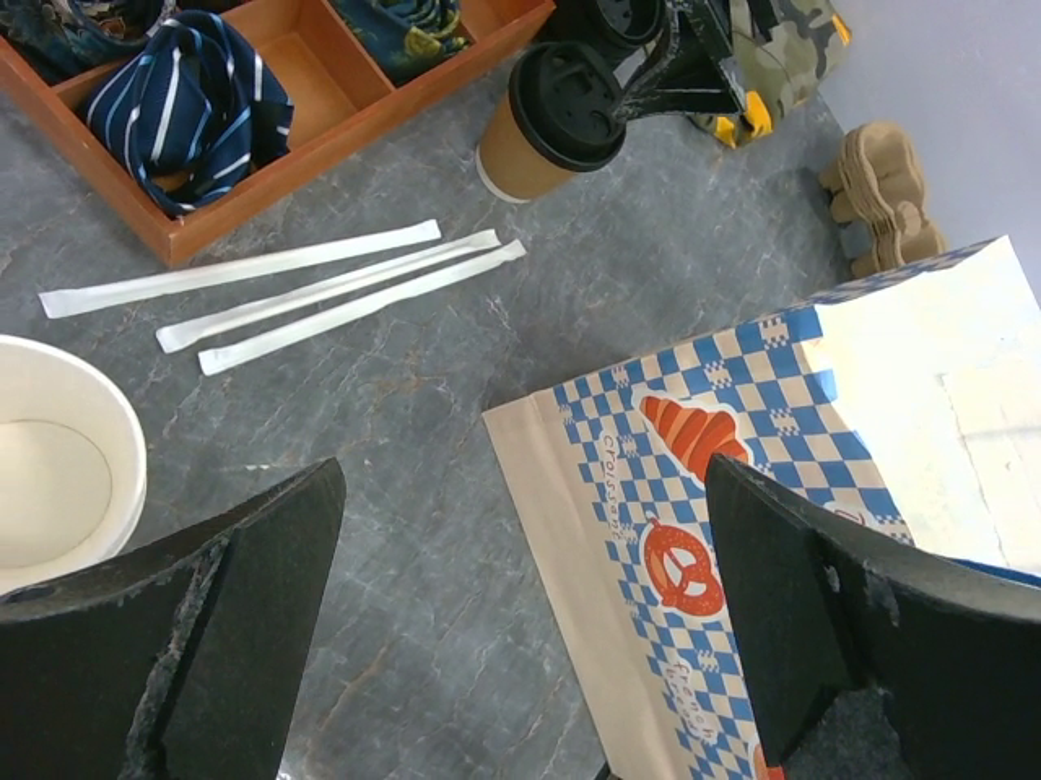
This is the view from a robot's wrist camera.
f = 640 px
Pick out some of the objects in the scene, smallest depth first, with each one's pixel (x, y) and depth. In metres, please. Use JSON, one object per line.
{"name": "white bowl", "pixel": [74, 450], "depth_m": 0.325}
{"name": "blue striped necktie", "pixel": [189, 117], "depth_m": 0.328}
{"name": "white paper-wrapped straw", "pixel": [60, 303], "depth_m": 0.342}
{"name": "blue checkered paper bag", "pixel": [604, 470], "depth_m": 0.346}
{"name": "white paper-wrapped straw", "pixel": [173, 338], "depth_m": 0.364}
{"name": "white paper-wrapped straw", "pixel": [212, 361], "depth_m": 0.372}
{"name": "brown wooden divided box", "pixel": [344, 101], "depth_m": 0.439}
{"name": "brown paper coffee cup", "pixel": [508, 164], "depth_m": 0.448}

